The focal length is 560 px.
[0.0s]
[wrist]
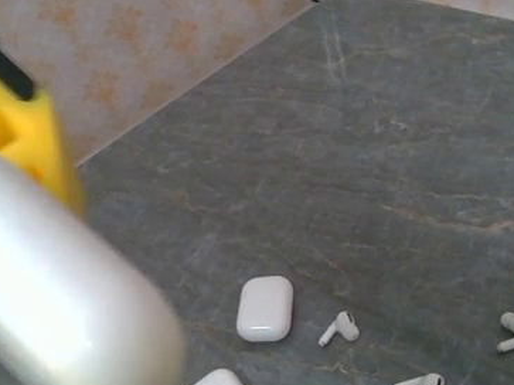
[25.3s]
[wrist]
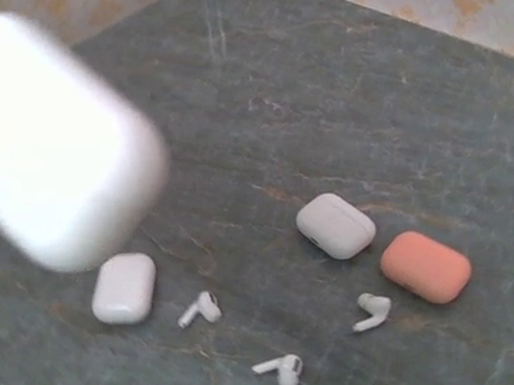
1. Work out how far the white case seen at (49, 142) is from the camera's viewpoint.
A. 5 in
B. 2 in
A. 5 in
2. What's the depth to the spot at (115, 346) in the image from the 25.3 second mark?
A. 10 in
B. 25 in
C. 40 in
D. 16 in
D. 16 in
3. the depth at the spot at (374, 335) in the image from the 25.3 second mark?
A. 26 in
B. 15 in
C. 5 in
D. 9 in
B. 15 in
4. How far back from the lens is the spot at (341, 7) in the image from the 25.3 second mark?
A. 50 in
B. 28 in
B. 28 in
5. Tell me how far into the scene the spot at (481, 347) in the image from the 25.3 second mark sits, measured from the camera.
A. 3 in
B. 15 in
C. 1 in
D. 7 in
B. 15 in
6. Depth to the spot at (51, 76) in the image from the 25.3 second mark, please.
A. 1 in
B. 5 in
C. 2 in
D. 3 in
B. 5 in
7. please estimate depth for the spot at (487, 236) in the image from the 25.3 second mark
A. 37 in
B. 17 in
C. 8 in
B. 17 in
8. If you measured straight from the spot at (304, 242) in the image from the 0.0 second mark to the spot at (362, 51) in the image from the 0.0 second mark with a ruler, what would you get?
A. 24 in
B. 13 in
B. 13 in
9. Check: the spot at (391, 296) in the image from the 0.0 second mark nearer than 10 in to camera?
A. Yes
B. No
B. No
